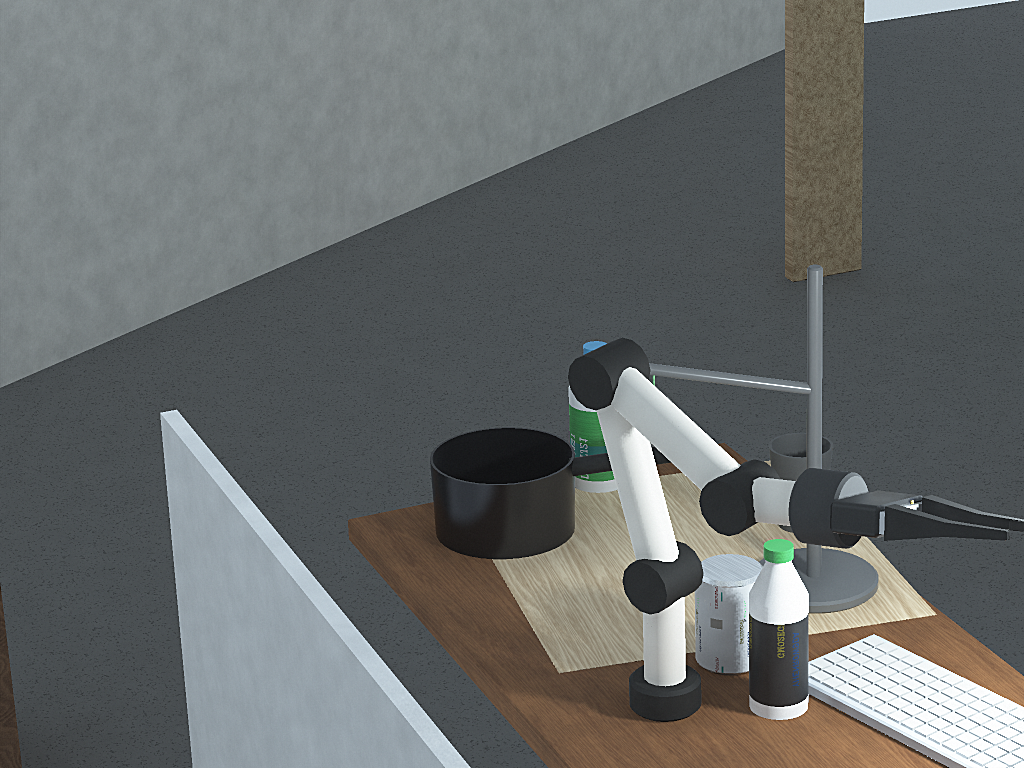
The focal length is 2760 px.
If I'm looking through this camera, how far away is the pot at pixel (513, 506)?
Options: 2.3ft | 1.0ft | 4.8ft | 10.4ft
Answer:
10.4ft
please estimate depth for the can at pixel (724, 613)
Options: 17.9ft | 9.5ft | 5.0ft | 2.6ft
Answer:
9.5ft
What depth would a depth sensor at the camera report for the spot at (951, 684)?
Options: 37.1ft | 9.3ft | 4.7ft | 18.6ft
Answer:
9.3ft
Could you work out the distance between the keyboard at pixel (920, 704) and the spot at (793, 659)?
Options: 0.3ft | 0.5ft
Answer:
0.5ft
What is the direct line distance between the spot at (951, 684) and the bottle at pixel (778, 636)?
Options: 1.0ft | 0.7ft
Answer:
0.7ft
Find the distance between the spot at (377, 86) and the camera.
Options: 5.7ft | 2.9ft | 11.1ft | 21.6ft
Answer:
21.6ft
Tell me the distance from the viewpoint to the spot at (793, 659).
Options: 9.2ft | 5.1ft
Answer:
9.2ft
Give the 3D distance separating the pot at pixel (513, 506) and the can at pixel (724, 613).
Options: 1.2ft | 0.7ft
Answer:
1.2ft
